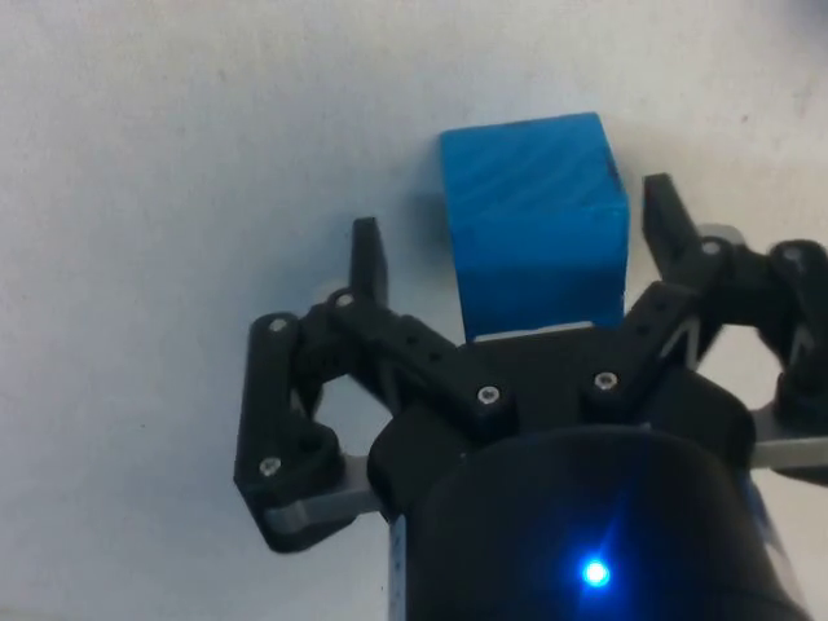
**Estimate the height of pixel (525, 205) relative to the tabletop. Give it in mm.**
Its height is 43 mm.

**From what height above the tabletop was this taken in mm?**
It's 224 mm up.

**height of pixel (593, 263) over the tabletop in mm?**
It's 50 mm up.

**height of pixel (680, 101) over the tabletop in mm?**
Its height is 0 mm.

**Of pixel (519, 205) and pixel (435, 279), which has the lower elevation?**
Pixel (435, 279) is lower.

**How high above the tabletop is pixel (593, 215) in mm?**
Its height is 48 mm.

